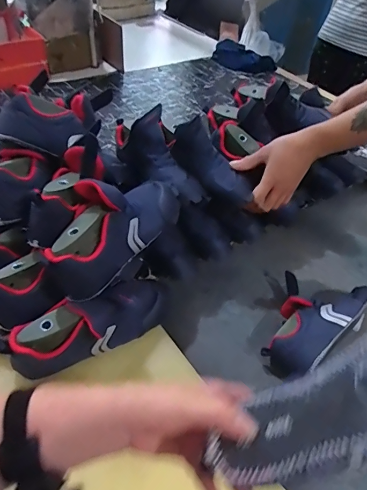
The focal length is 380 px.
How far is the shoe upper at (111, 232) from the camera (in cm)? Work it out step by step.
Edge pixels: (61, 287), (167, 184)
Real span ~ 20.7 cm
Span in pixels = sqrt((167 - 61)**2 + (287 - 184)**2) = 148 px
Distance from the camera = focal length * real span / span in pixels = 380 * 20.7 / 148 = 53.1 cm
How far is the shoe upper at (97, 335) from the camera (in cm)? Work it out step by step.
Edge pixels: (10, 358), (166, 292)
Real span ~ 23.9 cm
Span in pixels = sqrt((166 - 10)**2 + (358 - 292)**2) = 169 px
Distance from the camera = focal length * real span / span in pixels = 380 * 23.9 / 169 = 53.7 cm
